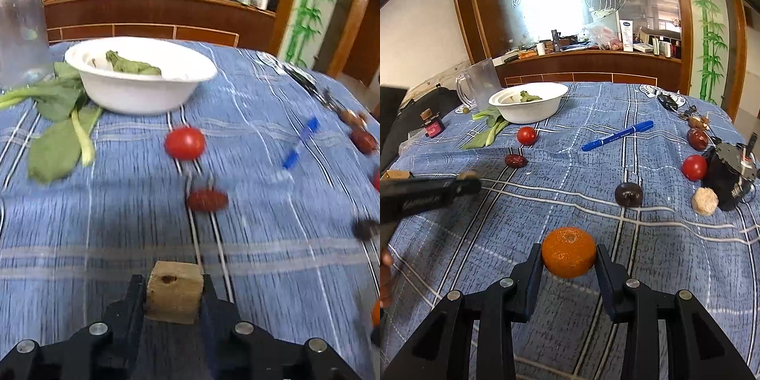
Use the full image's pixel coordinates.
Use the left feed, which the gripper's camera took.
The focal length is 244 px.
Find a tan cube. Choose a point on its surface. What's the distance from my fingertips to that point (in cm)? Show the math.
Where the fingertips would meet: at (170, 281), depth ≈ 13.1 cm
Tan cube: at (174, 291), depth ≈ 10.4 cm
Forward = object depth - fingertip depth = 10.4 - 13.1 = -2.7 cm
Right of the fingertips ≈ 0.2 cm
Down from the fingertips ≈ -0.2 cm
Distance = sqrt(forward^2 + right^2 + down^2) = sqrt((-2.7)^2 + 0.2^2 + (-0.2)^2) = 2.7 cm
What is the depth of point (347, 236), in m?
0.17
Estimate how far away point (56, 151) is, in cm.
18.5
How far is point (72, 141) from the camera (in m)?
0.19
